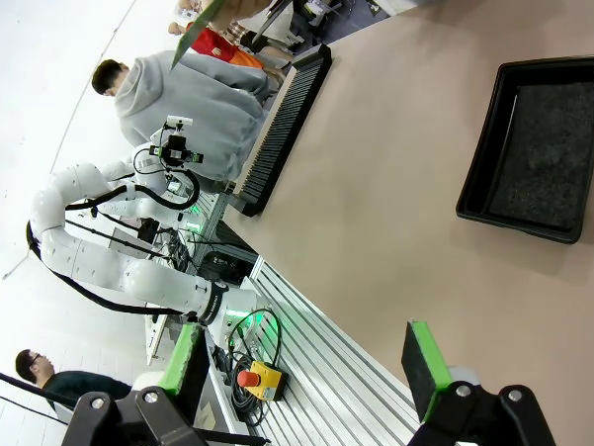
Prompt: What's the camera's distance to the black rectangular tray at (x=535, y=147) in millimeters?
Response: 290

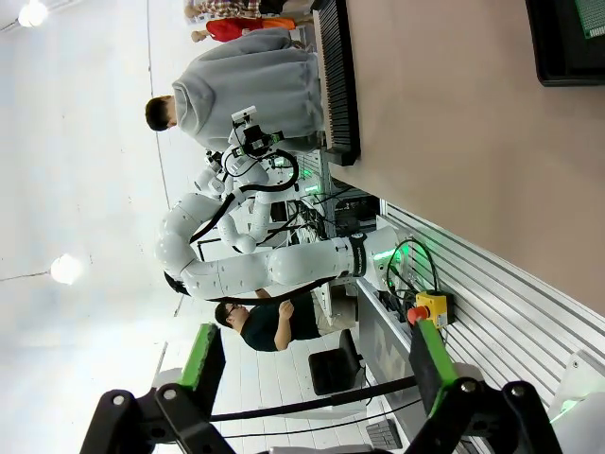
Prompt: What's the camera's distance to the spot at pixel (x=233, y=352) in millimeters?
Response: 3878

